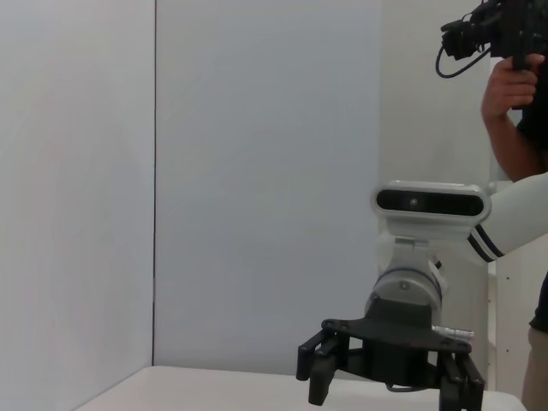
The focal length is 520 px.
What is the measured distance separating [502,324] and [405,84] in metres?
0.796

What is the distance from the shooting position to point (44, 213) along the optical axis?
2.048 ft

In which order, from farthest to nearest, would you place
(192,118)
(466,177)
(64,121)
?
(466,177)
(192,118)
(64,121)

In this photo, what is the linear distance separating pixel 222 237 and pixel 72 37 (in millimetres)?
389

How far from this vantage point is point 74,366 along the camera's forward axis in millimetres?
697

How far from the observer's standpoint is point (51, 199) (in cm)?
63.8

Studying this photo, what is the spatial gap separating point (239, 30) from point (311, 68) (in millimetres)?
140

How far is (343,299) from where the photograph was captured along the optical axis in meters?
0.861

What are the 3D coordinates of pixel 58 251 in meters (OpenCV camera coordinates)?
(-0.261, 0.054, 0.655)

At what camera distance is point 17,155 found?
0.578 metres

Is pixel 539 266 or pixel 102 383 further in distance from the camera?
pixel 539 266

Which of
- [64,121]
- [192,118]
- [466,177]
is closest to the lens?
[64,121]

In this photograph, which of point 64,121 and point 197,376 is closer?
point 64,121

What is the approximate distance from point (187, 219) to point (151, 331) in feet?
0.674

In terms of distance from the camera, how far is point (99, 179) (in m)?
0.740

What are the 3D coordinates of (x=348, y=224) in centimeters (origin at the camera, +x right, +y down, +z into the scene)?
(13.2, 2.8, 86.1)

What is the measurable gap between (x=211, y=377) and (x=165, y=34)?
1.906 feet

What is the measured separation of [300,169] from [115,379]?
441 millimetres

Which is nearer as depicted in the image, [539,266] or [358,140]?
[358,140]

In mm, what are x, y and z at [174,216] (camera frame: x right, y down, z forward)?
(-164, 14, 908)

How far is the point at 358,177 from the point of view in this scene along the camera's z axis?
0.858 m

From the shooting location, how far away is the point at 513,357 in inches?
62.38

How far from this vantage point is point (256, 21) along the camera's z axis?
0.880m
